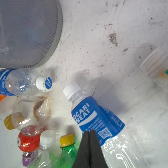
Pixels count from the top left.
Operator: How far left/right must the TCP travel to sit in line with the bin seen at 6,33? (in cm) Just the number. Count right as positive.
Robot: -12.2
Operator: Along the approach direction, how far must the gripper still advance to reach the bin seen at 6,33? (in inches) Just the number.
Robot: 3.9
